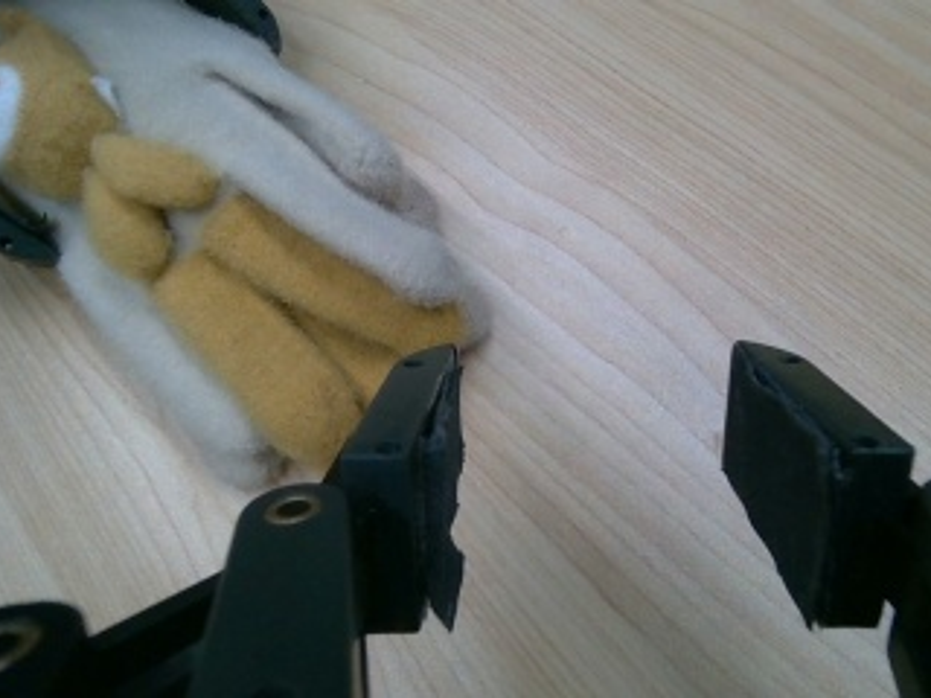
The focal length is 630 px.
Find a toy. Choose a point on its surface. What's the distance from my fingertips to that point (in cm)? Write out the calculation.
Where the fingertips would meet: pixel (590, 385), depth ≈ 11.2 cm
Toy: pixel (260, 271), depth ≈ 15.7 cm
Forward = object depth - fingertip depth = 15.7 - 11.2 = 4.5 cm
Right of the fingertips ≈ -7.8 cm
Down from the fingertips ≈ -2.6 cm
Total distance = √(forward² + right² + down²) = √(4.5² + (-7.8)² + (-2.6)²) = 9.4 cm
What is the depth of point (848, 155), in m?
0.202
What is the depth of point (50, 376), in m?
0.172
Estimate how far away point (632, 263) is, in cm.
18.6
